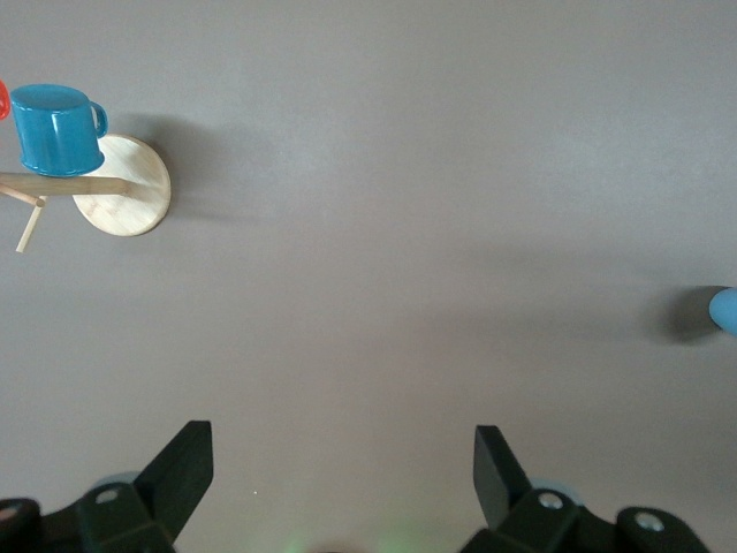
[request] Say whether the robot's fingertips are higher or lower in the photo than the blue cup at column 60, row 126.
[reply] Lower.
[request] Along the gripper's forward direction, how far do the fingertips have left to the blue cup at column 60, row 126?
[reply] 28cm.
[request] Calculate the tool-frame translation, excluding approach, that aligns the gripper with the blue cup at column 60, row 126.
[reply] 29cm to the left, 19cm up.
